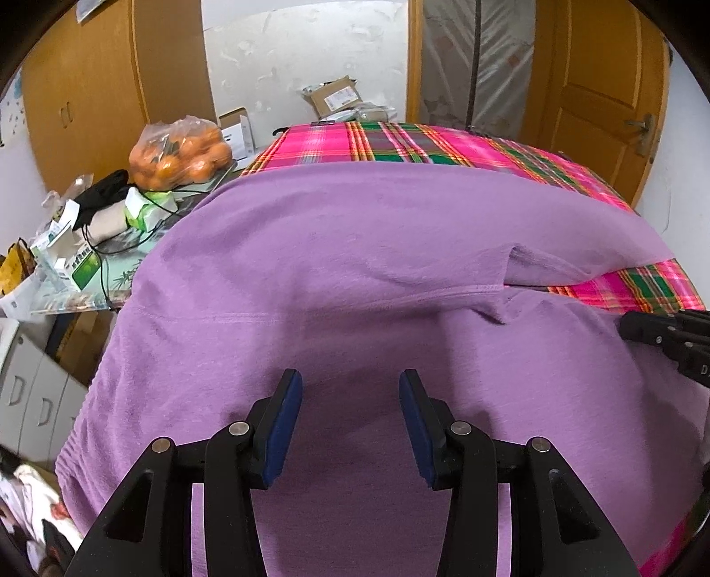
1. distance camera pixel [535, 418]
0.111 m.
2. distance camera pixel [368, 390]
0.127 m.
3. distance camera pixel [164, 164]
0.527 m.
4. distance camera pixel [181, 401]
0.117 m.
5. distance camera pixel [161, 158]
0.520 m.
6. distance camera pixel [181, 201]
0.551 m.
